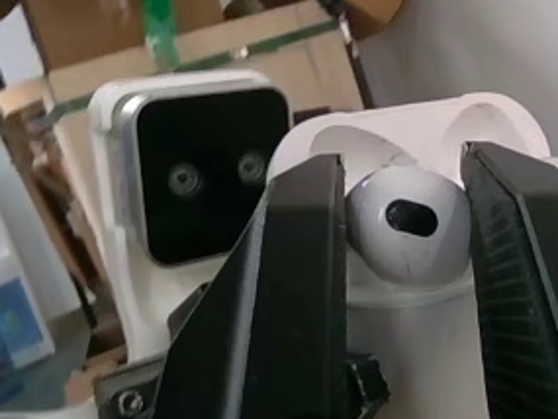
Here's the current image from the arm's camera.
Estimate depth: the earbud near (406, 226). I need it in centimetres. Close to 9.7 centimetres.
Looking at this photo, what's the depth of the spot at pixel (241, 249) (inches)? Around 2.9 inches.
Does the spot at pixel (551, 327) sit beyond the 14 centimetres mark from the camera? no
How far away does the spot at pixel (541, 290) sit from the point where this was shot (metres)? Its depth is about 0.066 metres.
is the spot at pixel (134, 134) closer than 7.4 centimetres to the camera no
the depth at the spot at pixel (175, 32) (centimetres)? The depth is 101.7 centimetres.
